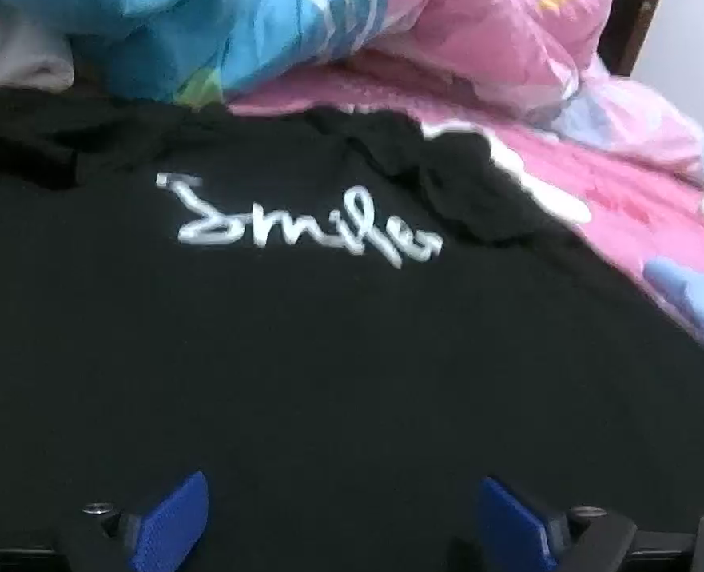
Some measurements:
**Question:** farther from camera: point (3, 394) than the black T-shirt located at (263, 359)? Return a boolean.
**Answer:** false

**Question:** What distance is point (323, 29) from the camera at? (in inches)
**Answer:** 19.6 inches

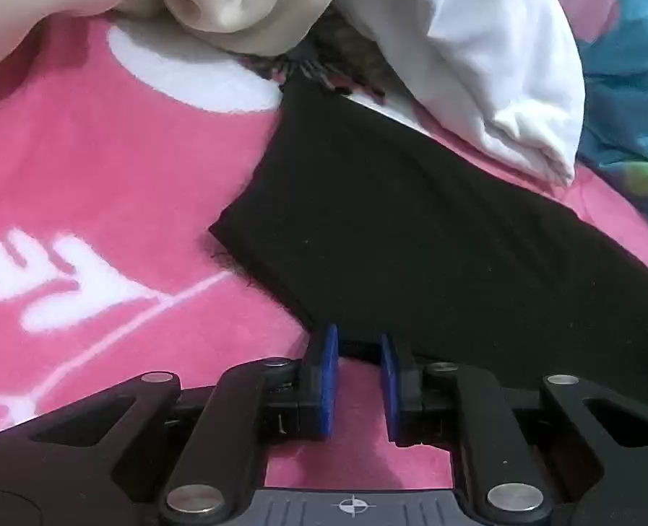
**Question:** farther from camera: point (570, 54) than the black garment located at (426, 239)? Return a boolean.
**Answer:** true

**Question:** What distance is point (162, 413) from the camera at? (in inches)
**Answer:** 3.4 inches

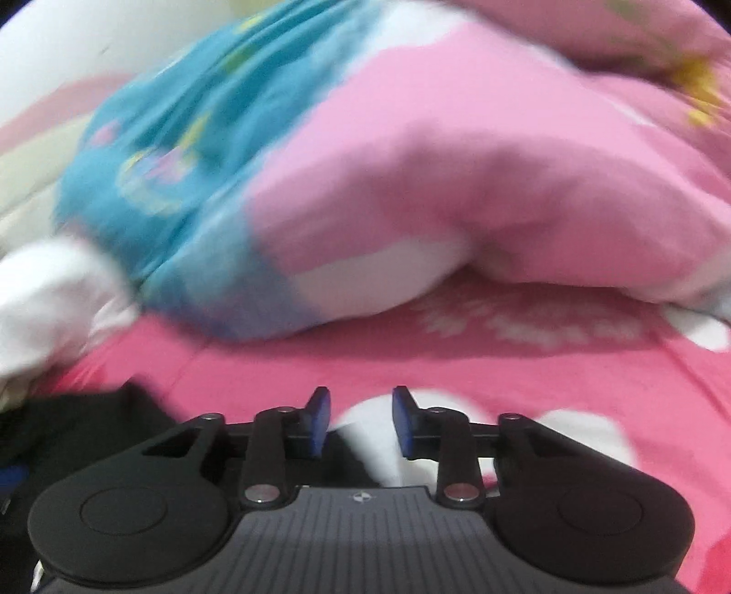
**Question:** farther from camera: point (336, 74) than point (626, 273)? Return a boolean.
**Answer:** true

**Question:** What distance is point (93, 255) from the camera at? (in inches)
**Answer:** 11.4 inches

